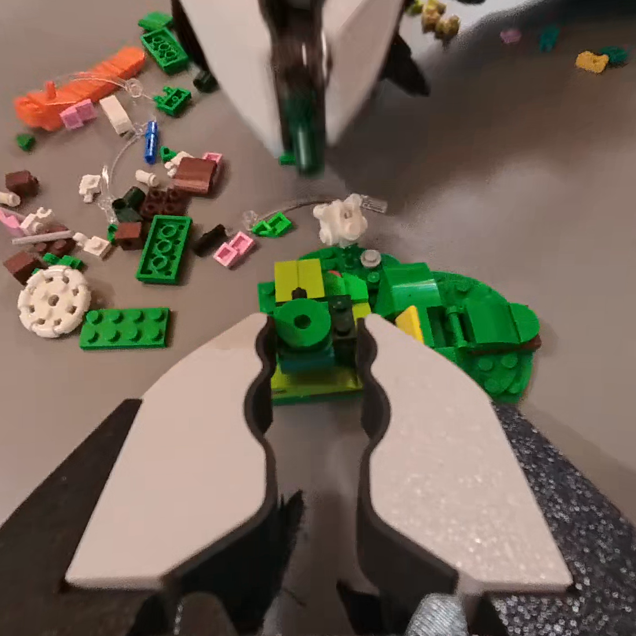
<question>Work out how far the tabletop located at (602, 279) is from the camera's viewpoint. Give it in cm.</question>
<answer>About 18.5cm.</answer>
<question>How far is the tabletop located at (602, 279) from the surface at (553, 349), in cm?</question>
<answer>About 4.0cm.</answer>
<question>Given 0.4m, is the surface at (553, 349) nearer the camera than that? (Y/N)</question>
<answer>Y.</answer>
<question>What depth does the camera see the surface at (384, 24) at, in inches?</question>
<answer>About 4.8in.</answer>
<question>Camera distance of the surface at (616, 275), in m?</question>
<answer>About 0.186m.</answer>
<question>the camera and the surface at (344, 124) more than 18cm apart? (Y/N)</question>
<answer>N.</answer>
